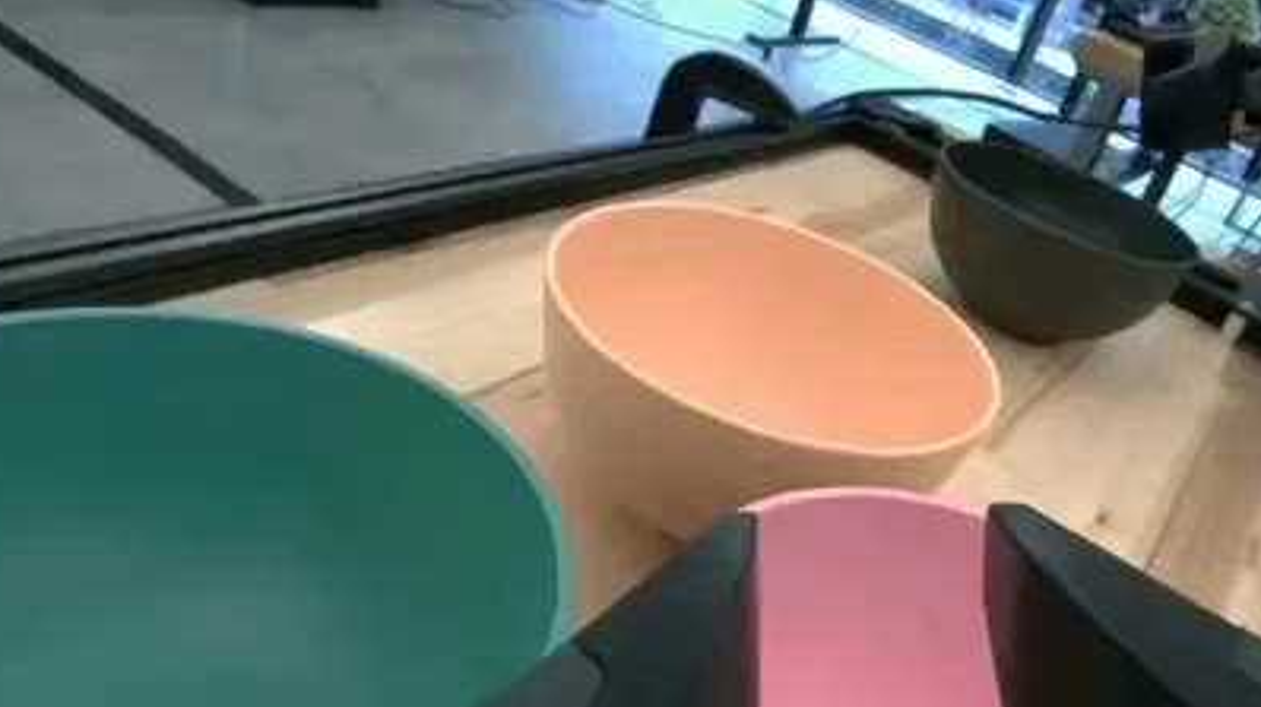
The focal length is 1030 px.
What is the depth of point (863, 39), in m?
4.87
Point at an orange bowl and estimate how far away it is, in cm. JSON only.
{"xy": [768, 369], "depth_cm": 39.6}
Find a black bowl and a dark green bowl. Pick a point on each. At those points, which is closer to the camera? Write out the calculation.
Black bowl: pixel (1069, 258), depth: about 51.0 cm
Dark green bowl: pixel (147, 534), depth: about 24.0 cm
Compare the depths: 24.0 < 51.0
Closer: dark green bowl
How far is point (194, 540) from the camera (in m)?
0.24
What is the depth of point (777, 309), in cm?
39.5
